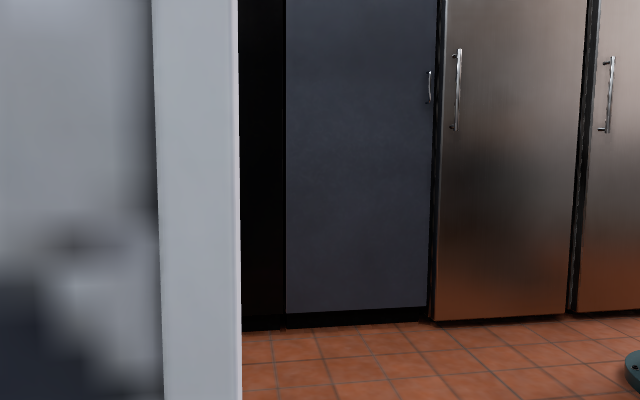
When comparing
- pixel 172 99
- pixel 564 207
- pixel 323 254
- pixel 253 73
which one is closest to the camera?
pixel 172 99

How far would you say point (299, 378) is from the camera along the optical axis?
5.330 ft

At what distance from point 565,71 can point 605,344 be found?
1.22 m

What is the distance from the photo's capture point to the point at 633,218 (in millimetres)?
2184

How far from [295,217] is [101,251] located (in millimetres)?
1799

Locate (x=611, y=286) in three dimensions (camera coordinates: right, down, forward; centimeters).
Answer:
(143.4, 42.5, 220.6)

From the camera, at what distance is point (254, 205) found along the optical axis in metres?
1.91

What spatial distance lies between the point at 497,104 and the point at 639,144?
0.77m

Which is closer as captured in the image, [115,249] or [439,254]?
[115,249]

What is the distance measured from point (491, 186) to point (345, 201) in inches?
26.54

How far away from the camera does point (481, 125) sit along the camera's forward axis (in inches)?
78.67

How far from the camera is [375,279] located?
203.7 centimetres

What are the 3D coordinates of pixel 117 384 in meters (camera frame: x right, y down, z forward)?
(-0.069, 0.063, 0.152)

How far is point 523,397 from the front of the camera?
59.48 inches

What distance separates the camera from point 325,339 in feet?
6.43

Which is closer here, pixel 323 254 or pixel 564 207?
pixel 323 254

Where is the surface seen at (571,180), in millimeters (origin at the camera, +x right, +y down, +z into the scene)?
(1180, -91, 2104)

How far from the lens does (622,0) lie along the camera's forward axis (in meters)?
2.05

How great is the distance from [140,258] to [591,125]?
7.812 ft

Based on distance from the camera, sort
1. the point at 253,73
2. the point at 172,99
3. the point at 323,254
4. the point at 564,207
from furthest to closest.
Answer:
the point at 564,207, the point at 323,254, the point at 253,73, the point at 172,99

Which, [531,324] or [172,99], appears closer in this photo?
[172,99]

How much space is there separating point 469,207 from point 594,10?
1077 millimetres

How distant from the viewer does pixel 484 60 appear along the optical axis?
1.97 m
